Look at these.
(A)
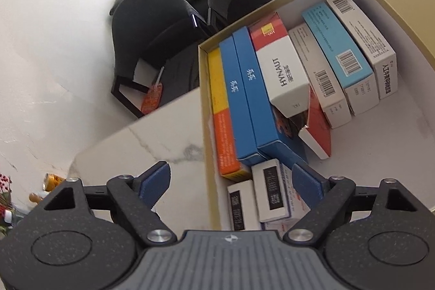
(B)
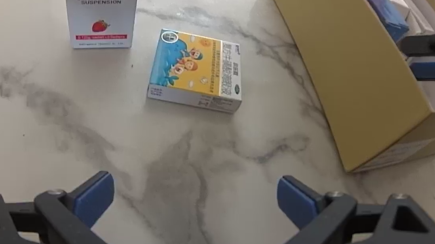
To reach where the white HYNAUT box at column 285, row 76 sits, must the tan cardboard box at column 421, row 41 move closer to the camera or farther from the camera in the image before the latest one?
farther

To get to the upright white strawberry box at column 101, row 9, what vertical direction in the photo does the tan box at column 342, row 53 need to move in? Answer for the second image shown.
up

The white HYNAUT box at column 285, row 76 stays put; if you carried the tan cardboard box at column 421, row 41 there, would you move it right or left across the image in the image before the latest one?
left

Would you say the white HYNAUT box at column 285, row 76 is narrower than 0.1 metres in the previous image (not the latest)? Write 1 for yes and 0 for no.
1

